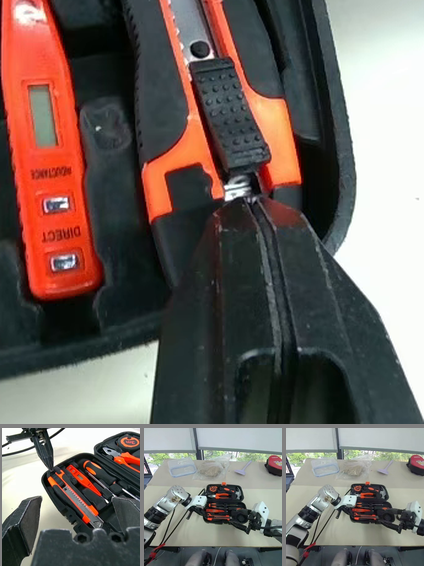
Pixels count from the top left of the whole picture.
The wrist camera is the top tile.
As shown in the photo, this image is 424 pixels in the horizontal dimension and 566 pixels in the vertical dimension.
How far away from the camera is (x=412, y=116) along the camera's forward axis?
146mm

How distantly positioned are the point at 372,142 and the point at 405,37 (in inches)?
1.48

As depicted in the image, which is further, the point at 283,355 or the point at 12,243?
the point at 12,243

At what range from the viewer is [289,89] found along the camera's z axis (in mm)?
125

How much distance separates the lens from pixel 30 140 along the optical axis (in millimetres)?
116

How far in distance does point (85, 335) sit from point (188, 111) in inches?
2.17

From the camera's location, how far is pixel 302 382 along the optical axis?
0.06 metres

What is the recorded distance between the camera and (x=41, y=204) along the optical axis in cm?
11.4

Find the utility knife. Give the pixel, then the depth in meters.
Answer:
(207, 78), 0.115 meters

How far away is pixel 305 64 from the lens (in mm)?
126

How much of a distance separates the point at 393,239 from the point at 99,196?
0.08m

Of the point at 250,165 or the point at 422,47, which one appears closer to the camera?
the point at 250,165

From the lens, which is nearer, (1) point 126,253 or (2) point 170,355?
(2) point 170,355

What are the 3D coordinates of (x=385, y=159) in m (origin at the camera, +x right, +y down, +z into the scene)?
(0.051, -0.016, 0.143)

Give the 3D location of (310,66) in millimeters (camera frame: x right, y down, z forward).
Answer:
(26, -38, 125)

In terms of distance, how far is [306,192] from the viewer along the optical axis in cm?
12.3

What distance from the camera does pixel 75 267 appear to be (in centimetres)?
11.2

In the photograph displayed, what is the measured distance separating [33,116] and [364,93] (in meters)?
0.10
